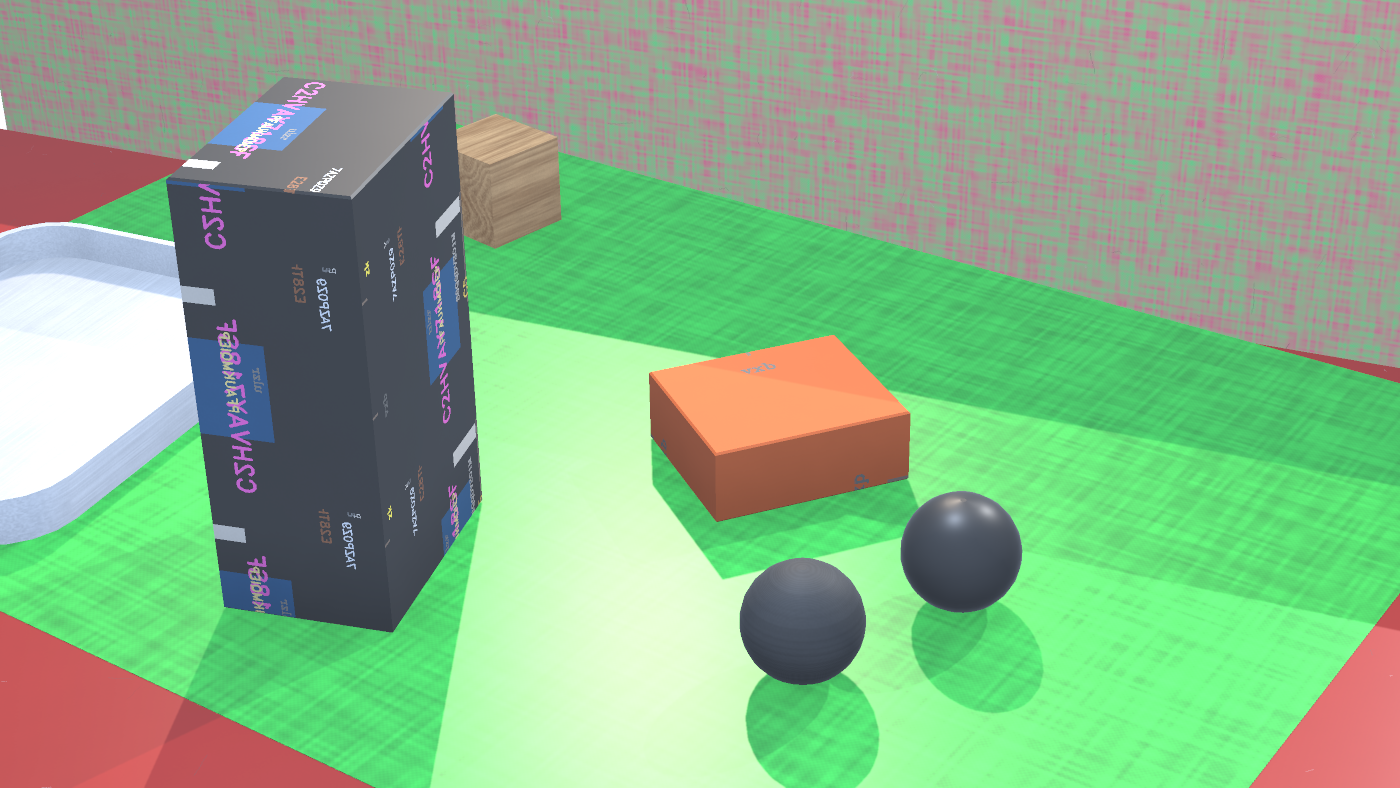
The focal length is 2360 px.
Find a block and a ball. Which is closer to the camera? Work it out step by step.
Block: at (507, 180), depth ~ 109.6 cm
Ball: at (961, 551), depth ~ 81.3 cm
Depths: 81.3 < 109.6
Answer: ball
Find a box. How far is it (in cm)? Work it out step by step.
Location: (778, 427)
Opposite edges: (663, 451), (899, 402)
Size in the image = sqrt((899 - 663)**2 + (451 - 402)**2) = 241 px
Actual size ~ 9.5 cm
Distance from the camera = focal length * actual size / size in the image = 2360 * 9.5 / 241 = 93.0 cm
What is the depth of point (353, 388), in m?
0.787
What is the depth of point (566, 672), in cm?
81.2
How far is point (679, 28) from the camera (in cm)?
143.3
